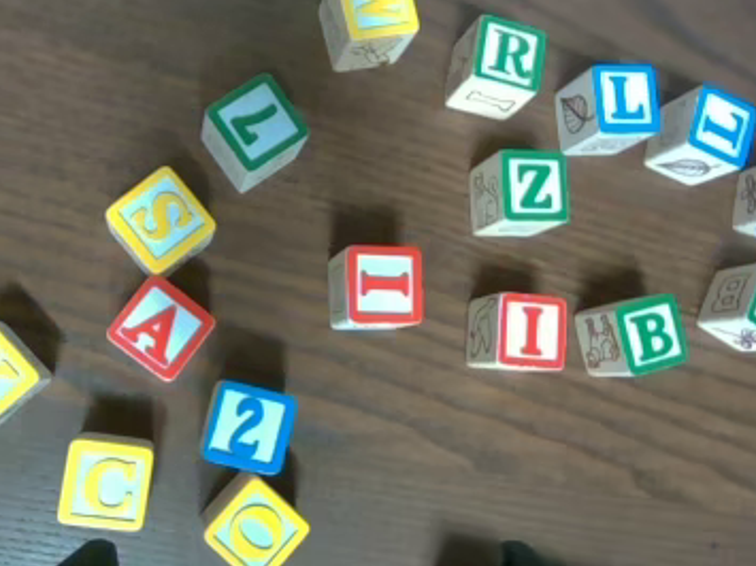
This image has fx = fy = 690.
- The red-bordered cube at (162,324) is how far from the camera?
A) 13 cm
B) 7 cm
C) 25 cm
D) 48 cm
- C)
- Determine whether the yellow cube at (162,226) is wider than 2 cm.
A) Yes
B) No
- A)
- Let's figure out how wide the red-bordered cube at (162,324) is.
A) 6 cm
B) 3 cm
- B)
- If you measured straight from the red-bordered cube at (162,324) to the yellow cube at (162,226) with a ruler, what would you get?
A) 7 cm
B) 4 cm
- B)
